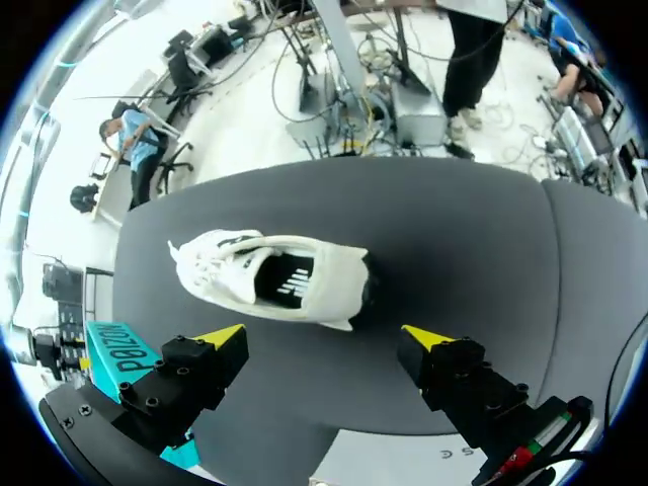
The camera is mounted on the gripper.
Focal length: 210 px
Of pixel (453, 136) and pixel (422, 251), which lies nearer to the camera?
Pixel (422, 251).
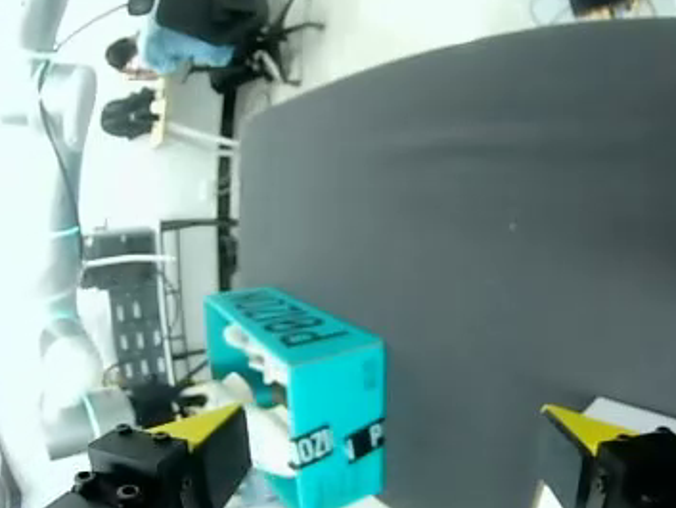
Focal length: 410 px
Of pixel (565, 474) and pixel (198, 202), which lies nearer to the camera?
Pixel (565, 474).
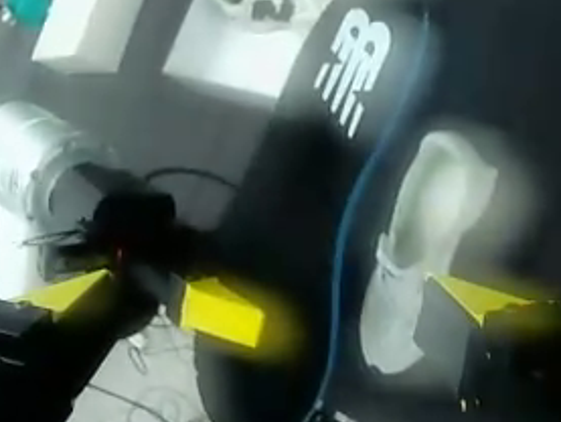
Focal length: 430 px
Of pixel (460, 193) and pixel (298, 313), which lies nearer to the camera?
Pixel (298, 313).
